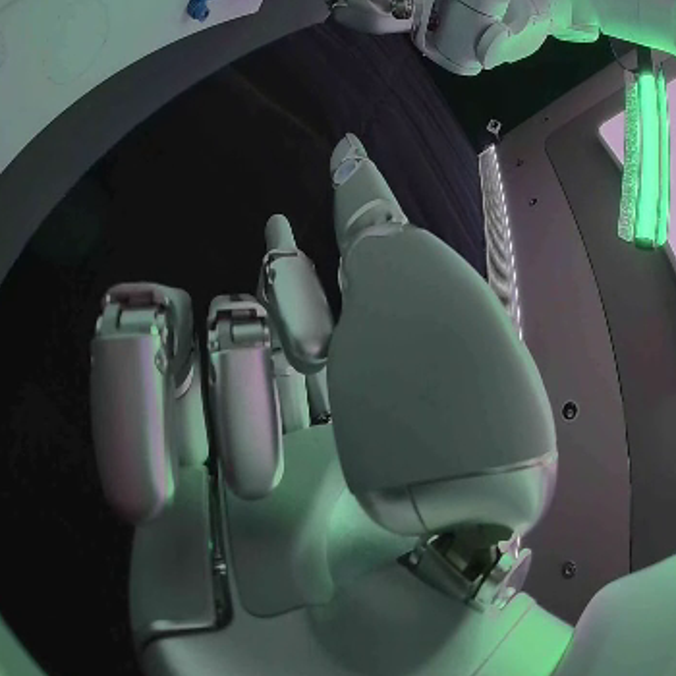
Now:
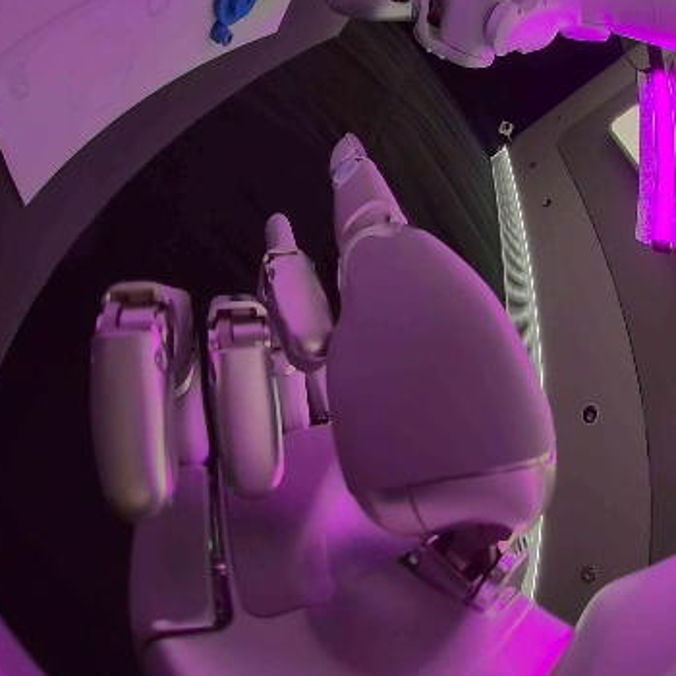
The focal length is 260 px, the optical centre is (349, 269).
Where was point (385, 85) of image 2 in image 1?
[373, 77]
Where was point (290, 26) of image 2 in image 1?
[272, 7]
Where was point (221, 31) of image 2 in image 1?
[197, 7]
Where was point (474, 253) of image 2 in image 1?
[457, 248]
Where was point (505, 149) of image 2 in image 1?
[492, 147]
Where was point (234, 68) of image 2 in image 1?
[213, 47]
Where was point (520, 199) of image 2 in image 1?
[506, 198]
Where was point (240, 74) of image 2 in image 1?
[220, 53]
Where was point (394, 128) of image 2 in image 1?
[381, 119]
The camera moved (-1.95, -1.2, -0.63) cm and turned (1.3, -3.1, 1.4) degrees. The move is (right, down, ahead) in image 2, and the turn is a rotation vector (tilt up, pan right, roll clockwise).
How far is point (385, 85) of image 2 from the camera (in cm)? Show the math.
In image 1: (373, 77)
Lens distortion: too large to triangulate
Depth: about 142.5 cm
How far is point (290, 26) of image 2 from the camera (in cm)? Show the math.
In image 1: (272, 7)
Lens distortion: too large to triangulate
Depth: about 39.7 cm
